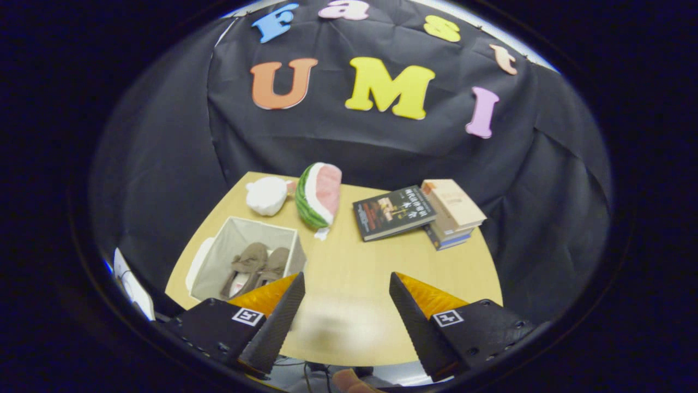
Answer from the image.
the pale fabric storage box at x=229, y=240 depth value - 355 mm
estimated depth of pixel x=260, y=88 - 602 mm
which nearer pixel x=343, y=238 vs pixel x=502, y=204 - Pixel x=343, y=238
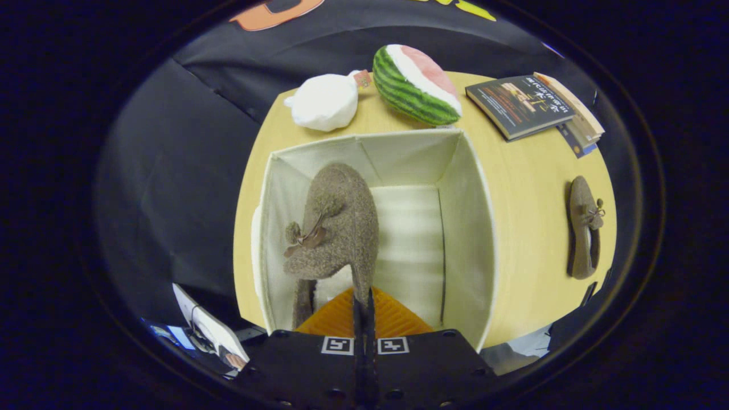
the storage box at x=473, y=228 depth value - 145 mm
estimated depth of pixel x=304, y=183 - 226 mm
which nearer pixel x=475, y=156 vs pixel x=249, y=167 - Pixel x=475, y=156
